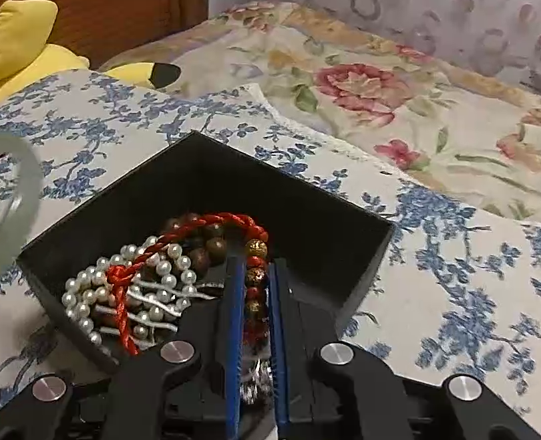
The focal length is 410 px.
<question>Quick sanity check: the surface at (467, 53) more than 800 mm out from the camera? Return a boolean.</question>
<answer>true</answer>
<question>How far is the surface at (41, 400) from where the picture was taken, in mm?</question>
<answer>63 mm</answer>
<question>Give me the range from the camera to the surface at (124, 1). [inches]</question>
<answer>39.2 in</answer>
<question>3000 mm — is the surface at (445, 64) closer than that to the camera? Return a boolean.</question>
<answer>true</answer>
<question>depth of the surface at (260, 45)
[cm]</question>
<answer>109.8 cm</answer>
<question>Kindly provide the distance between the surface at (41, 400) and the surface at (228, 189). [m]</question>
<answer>0.181 m</answer>
